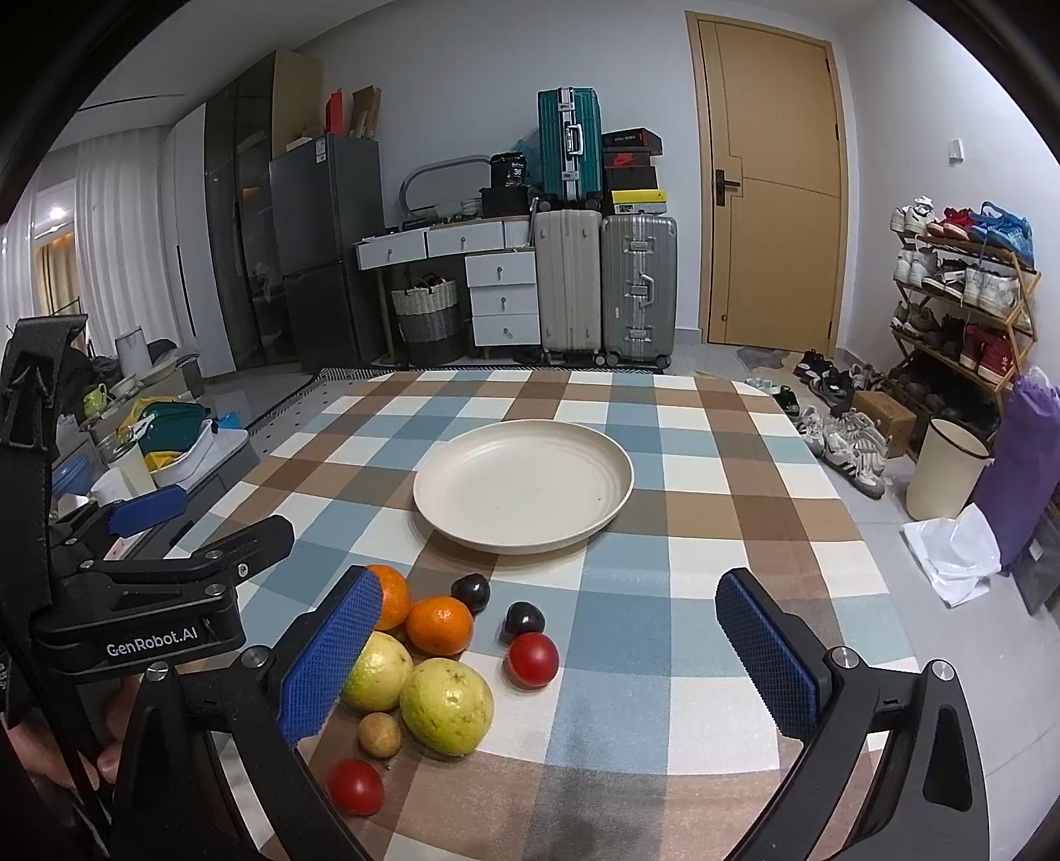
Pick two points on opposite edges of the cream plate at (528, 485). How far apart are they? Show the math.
Physical size ≈ 19.4 cm
Edge pixels: (413, 493), (633, 479)
Size in pixels = sqrt((633 - 413)^2 + (493 - 479)^2) = 220 px
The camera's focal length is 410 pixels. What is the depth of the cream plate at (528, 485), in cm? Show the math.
Distance from the camera = focal length * physical size / size in pixels = 410 * 19.4 / 220 = 36.2 cm
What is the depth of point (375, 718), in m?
0.172
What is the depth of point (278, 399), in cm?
197.2
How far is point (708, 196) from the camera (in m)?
1.785
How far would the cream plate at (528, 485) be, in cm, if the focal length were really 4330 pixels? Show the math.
Distance from the camera = focal length * physical size / size in pixels = 4330 * 19.4 / 220 = 381.8 cm
